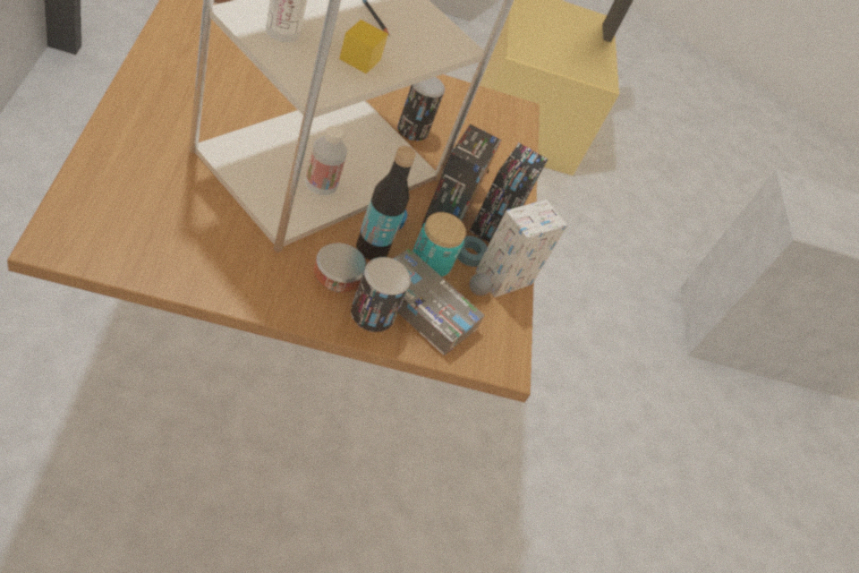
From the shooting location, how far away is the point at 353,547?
2.045 metres

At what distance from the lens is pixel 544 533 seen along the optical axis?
7.261ft

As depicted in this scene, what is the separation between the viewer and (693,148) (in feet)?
11.474

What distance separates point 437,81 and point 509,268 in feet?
1.420

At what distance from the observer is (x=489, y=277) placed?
1510 mm

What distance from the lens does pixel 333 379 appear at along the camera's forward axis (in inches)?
91.39

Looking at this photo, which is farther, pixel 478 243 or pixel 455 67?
pixel 478 243

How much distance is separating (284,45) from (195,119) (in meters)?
0.258

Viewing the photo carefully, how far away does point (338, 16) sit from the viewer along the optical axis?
138.8cm

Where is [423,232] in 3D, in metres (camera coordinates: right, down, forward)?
(-0.010, -0.092, 1.456)

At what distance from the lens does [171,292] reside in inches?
52.39

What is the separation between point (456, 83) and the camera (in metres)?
1.878

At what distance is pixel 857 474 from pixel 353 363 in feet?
5.246

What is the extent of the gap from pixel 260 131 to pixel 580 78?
156.0 centimetres

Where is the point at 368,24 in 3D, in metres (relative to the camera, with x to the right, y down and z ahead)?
(-0.094, -0.401, 1.311)

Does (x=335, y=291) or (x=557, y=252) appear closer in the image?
(x=335, y=291)

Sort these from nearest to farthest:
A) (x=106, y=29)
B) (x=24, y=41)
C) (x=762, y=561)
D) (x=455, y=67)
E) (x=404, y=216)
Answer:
(x=455, y=67) < (x=404, y=216) < (x=762, y=561) < (x=24, y=41) < (x=106, y=29)
